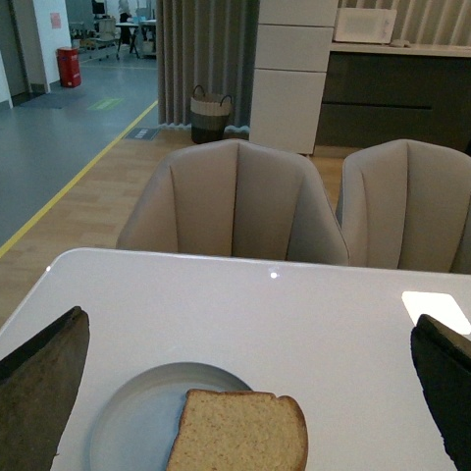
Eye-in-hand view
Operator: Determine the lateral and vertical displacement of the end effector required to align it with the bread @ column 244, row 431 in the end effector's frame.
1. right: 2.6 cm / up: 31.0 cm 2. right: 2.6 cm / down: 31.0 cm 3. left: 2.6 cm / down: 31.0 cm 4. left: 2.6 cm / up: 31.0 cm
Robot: 2.
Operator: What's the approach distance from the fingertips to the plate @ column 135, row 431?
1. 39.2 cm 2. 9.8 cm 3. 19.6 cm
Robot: 3.
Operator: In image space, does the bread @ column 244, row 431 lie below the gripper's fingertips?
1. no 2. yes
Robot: 2.
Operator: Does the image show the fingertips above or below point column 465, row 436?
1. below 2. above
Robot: 2.
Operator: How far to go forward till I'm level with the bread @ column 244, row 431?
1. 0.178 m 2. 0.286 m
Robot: 1.
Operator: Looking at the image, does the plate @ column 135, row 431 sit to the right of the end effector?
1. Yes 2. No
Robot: 2.
